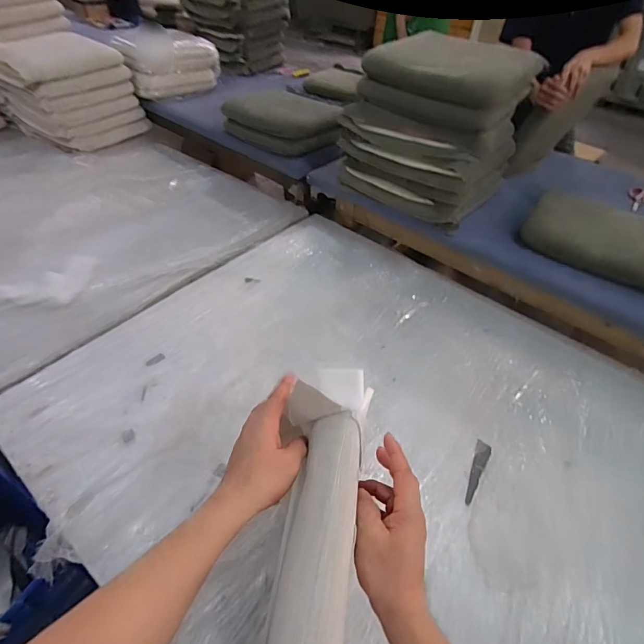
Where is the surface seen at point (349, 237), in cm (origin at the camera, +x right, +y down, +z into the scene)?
(10.2, -31.7, 153.8)

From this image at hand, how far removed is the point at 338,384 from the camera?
0.483m

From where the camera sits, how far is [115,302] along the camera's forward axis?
3.898 ft

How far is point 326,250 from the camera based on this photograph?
4.691 ft

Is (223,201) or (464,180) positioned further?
(223,201)

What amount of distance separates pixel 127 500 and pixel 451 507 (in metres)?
0.650

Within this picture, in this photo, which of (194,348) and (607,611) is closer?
(607,611)

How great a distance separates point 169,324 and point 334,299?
475 millimetres

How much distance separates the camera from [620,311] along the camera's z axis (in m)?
1.163

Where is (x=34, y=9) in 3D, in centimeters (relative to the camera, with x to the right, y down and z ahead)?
(-128.8, -140.0, 184.2)

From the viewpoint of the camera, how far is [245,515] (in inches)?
15.85

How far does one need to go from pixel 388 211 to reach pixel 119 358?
1000 mm

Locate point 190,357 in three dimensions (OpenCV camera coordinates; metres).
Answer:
(-0.340, 0.091, 1.062)

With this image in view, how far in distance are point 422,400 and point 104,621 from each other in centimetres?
82.1

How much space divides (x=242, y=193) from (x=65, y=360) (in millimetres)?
926

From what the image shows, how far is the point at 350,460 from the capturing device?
43.5 cm

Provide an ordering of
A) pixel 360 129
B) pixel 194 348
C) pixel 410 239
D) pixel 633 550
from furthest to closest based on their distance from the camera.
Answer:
pixel 410 239
pixel 360 129
pixel 194 348
pixel 633 550

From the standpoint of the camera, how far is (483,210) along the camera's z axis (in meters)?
1.346

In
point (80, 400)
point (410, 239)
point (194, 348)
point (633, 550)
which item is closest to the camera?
point (633, 550)

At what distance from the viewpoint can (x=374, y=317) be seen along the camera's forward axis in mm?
1200

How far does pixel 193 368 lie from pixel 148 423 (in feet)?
0.576

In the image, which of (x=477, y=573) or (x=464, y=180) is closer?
(x=477, y=573)

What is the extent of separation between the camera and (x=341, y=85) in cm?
225.0
